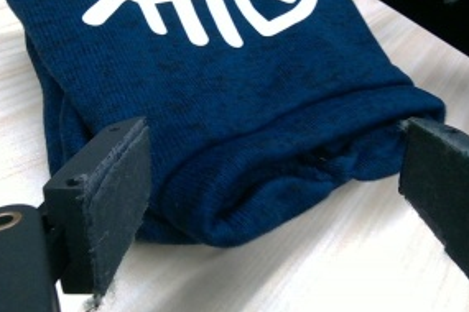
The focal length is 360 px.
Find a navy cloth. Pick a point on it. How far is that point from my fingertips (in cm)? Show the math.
Where the fingertips would meet: at (275, 140), depth ≈ 11.4 cm
Navy cloth: at (226, 50), depth ≈ 18.4 cm
Forward = object depth - fingertip depth = 18.4 - 11.4 = 7.0 cm
Right of the fingertips ≈ -1.9 cm
Down from the fingertips ≈ -4.2 cm
Total distance = √(forward² + right² + down²) = √(7.0² + (-1.9)² + (-4.2)²) = 8.4 cm
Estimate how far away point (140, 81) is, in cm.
14.7
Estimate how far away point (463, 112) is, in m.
0.287
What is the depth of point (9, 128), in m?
0.166
